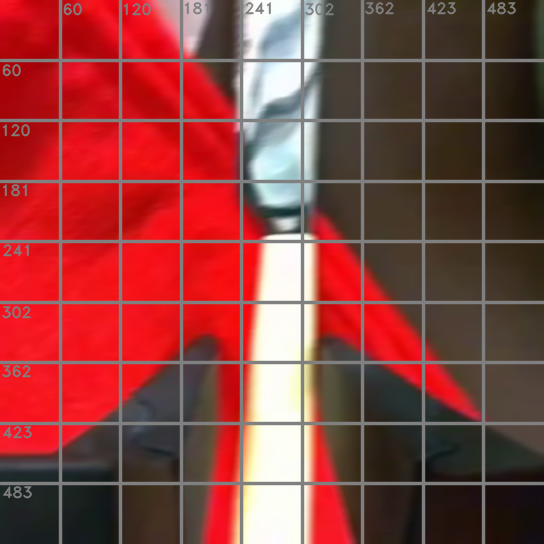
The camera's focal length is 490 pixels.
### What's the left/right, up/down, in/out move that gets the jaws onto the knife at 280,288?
0.001 m to the right, 0.019 m up, 0.002 m back.

